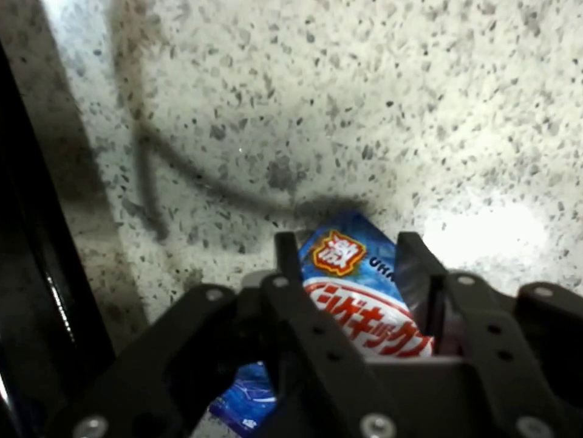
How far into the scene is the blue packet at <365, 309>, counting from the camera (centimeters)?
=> Approximately 17.3 centimeters.
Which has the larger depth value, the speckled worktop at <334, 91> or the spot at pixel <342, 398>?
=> The speckled worktop at <334, 91>.
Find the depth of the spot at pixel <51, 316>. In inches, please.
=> Approximately 6.3 inches.
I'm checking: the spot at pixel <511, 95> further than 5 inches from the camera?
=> Yep.
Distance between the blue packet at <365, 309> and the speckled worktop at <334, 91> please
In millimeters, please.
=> Approximately 84 millimeters.
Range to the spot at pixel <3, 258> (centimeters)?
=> Approximately 13.9 centimeters.
